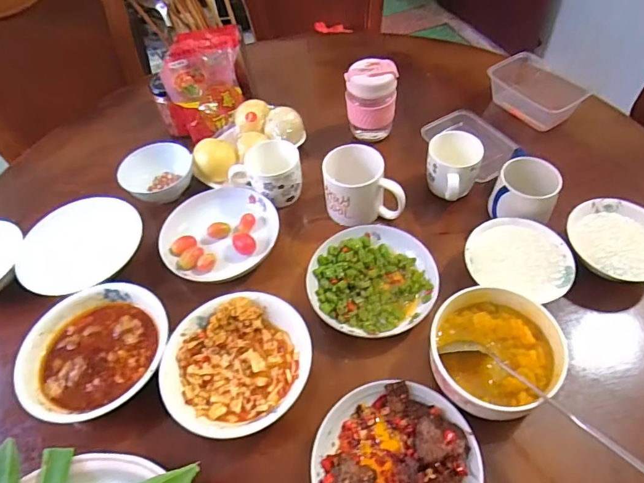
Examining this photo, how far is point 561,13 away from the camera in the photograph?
2.336m

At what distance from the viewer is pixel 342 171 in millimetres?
692

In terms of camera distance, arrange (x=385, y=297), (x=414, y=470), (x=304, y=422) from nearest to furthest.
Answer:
1. (x=414, y=470)
2. (x=304, y=422)
3. (x=385, y=297)

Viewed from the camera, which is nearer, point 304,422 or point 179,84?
point 304,422

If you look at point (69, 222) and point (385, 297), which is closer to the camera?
point (385, 297)

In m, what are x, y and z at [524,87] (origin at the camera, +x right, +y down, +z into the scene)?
(0.405, -0.308, 0.887)

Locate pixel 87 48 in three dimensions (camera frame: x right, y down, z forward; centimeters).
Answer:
(-51.5, -42.4, 103.8)

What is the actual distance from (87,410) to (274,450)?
0.745 ft

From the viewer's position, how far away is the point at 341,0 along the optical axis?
137.8cm

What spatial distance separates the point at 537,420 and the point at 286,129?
0.587m

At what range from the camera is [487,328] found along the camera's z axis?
1.821 ft

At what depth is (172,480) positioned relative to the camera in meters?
0.486

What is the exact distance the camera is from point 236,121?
82.8 centimetres

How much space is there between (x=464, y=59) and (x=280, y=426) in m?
0.900

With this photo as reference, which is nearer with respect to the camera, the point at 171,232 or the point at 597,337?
the point at 597,337

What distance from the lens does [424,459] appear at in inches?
18.72

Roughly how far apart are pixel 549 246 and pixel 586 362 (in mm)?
161

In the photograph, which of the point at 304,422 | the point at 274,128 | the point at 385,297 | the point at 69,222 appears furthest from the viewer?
the point at 274,128

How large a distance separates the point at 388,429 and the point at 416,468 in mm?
55

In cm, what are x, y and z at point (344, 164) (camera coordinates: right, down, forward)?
(3.5, -11.7, 69.1)

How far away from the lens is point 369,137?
85.7 centimetres

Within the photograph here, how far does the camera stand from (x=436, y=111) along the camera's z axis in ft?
3.051

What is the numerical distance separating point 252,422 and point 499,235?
411mm
